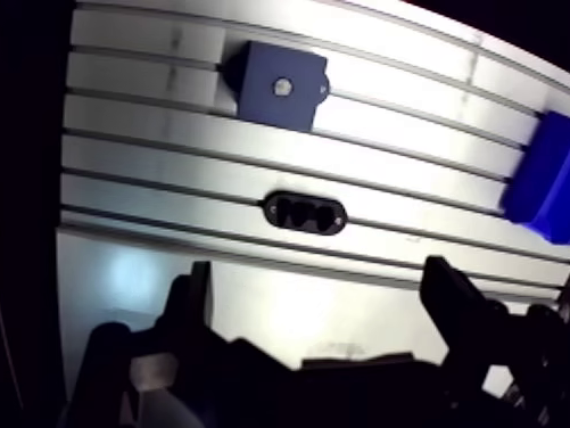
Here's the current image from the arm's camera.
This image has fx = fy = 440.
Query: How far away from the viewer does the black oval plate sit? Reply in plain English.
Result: That's 51.5 centimeters.
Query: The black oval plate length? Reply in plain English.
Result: 11.0 centimeters.
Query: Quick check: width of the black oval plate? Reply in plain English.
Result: Best guess: 4.4 centimeters.
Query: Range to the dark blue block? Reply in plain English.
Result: The camera is 39.6 centimeters from the dark blue block.
